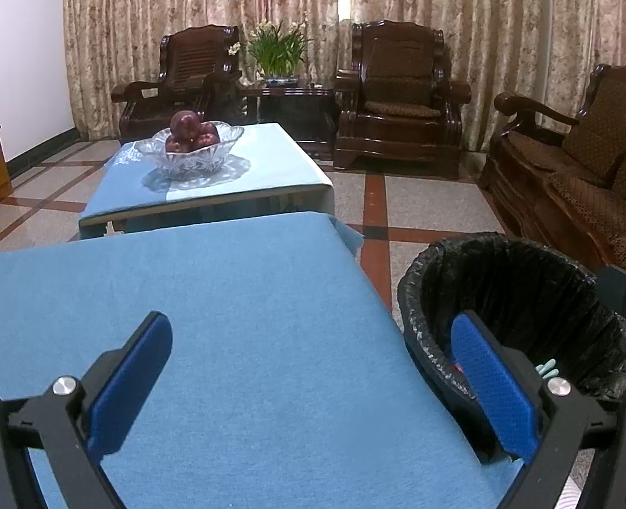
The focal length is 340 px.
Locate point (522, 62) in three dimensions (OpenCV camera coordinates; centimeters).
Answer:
(181.5, -159.4, 217.9)

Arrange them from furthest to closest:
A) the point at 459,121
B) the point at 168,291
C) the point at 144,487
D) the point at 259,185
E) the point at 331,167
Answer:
the point at 331,167
the point at 459,121
the point at 259,185
the point at 168,291
the point at 144,487

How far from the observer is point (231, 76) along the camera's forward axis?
7.845 feet

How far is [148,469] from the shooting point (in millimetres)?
242

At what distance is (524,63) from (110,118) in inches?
162.36

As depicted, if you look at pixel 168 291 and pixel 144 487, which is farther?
pixel 168 291

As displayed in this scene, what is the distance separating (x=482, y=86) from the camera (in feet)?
7.672

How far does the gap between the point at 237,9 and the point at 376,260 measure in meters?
2.410

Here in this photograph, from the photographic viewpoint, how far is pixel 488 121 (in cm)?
250.1

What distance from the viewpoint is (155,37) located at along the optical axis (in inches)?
98.02

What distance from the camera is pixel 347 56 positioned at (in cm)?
242.4

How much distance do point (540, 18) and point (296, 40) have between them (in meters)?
2.143

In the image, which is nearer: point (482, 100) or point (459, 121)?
point (459, 121)

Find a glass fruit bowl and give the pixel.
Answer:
(192, 149)

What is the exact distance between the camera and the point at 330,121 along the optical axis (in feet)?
7.037

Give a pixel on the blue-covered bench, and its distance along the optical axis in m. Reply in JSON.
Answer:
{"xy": [200, 330], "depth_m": 0.393}

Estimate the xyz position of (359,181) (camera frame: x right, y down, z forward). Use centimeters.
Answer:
(27.5, -42.8, 199.0)

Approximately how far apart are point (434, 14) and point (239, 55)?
1666mm

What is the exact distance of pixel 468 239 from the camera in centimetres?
48.8
